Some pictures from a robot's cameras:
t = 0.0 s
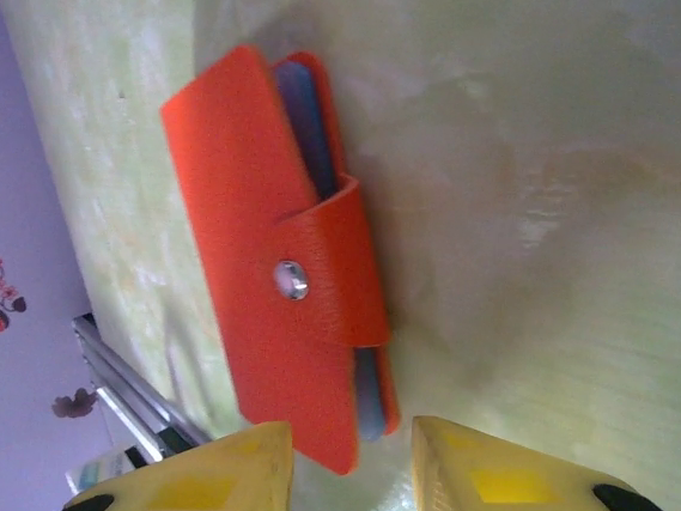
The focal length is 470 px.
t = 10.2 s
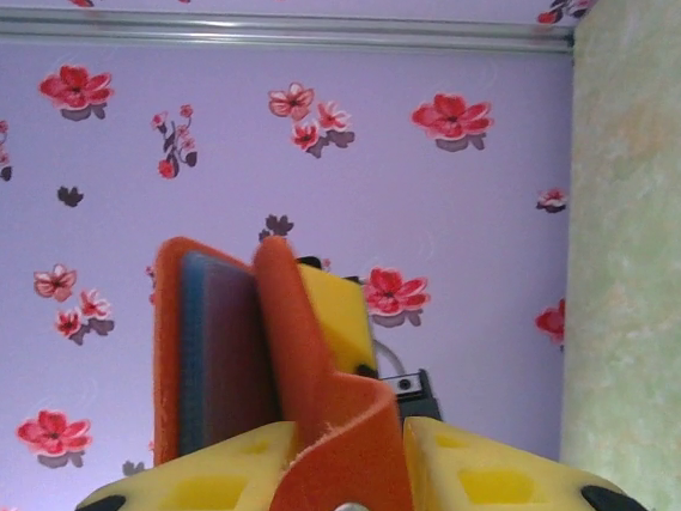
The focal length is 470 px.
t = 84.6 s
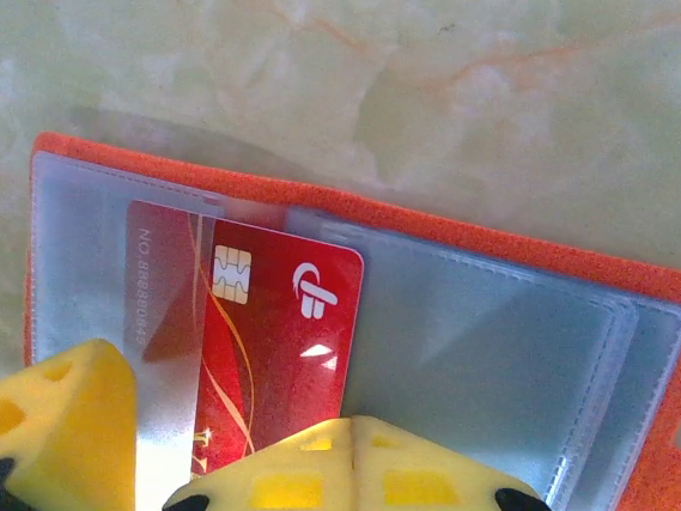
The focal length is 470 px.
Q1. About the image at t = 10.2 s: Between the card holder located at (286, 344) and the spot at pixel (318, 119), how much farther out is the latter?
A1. 0.62m.

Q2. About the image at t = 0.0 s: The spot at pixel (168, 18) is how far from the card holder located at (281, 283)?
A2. 0.10m.

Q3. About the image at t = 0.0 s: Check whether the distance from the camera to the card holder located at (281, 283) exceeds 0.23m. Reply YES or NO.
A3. NO.

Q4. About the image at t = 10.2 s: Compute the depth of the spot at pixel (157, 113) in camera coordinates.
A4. 0.73m.

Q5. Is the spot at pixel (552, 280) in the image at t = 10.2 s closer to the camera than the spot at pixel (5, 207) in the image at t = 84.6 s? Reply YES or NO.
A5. NO.

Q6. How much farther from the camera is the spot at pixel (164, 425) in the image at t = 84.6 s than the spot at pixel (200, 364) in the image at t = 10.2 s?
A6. 0.03m.

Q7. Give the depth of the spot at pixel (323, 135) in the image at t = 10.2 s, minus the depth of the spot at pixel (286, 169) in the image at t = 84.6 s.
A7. 0.61m.

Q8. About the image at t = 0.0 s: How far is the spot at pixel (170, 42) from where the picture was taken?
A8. 0.16m.

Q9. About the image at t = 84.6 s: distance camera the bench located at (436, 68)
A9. 0.08m.

